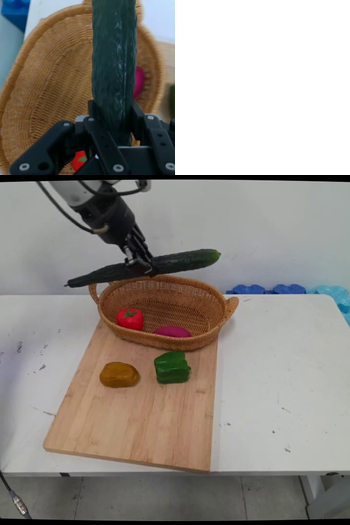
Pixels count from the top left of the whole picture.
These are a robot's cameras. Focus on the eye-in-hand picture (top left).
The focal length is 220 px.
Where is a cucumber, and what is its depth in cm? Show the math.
Position in the image: (115, 65)
Opposite edges: (92, 72), (134, 72)
Size in pixels = 134 - 92 = 42 px
Physical size ~ 3.3 cm
Depth = focal length * physical size / size in pixels = 220 * 3.3 / 42 = 17.3 cm
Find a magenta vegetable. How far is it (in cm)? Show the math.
Position in the image: (138, 82)
Opposite edges: (138, 95), (140, 67)
Size in pixels = sqrt((140 - 138)**2 + (95 - 67)**2) = 28 px
Physical size ~ 5.2 cm
Depth = focal length * physical size / size in pixels = 220 * 5.2 / 28 = 40.9 cm
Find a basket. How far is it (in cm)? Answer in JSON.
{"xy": [40, 95], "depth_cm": 46.1}
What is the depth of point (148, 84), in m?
0.389
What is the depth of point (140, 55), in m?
0.411
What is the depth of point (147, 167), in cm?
10.3
